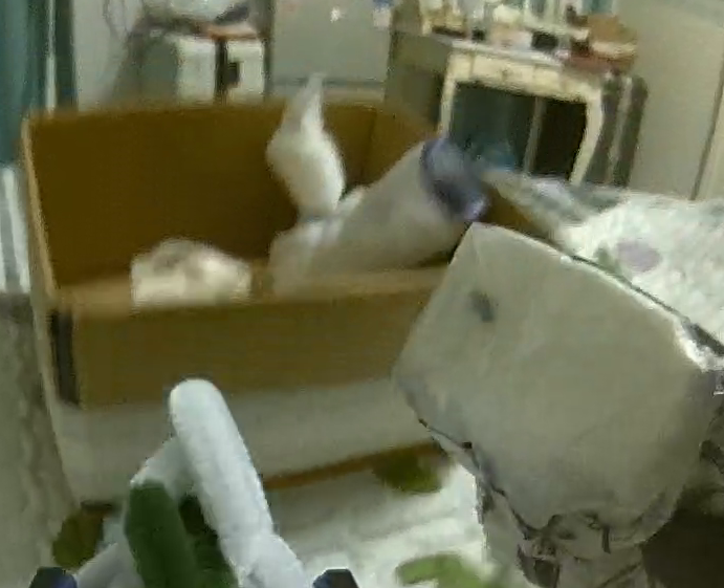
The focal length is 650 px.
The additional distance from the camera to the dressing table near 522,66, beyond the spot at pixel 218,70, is 42.7 cm.
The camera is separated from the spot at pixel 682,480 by 10.8 cm.
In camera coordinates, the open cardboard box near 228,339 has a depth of 19.7 cm.
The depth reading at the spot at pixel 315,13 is 180.2 cm.
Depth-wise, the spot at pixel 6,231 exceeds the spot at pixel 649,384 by 29.1 cm.
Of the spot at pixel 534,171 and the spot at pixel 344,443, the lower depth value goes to the spot at pixel 344,443.
